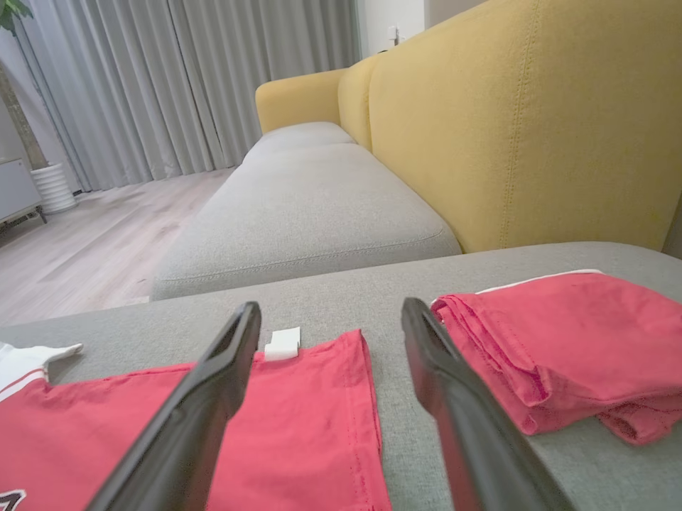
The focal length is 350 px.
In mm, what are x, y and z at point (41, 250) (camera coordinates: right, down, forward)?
(-1756, -31, 1953)

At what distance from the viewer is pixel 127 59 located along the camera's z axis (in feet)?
10.29

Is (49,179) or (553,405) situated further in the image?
(49,179)

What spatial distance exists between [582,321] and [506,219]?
13.59 inches

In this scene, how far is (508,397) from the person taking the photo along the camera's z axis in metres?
0.21

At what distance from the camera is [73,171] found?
341.7cm

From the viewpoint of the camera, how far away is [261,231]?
2.131ft

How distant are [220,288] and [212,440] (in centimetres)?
52.9

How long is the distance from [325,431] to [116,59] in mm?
4000

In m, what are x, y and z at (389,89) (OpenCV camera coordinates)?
(0.147, -0.507, 1.114)

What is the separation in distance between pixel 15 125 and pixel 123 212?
1.16m

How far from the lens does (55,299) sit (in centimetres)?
134.6

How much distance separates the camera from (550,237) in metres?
0.55

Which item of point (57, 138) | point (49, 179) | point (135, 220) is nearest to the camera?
point (135, 220)

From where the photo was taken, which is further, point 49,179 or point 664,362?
point 49,179

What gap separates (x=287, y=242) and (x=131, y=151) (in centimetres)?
359.3

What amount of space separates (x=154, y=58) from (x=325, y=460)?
12.767 ft

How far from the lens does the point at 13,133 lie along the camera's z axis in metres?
2.74

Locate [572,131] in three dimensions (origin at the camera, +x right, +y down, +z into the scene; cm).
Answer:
(30.8, -16.4, 48.4)

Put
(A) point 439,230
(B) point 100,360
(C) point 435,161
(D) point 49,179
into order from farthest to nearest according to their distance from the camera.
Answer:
(D) point 49,179 > (C) point 435,161 > (A) point 439,230 > (B) point 100,360

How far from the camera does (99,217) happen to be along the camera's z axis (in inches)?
96.79

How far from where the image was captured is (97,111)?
326.2 centimetres

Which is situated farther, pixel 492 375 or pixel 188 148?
pixel 188 148
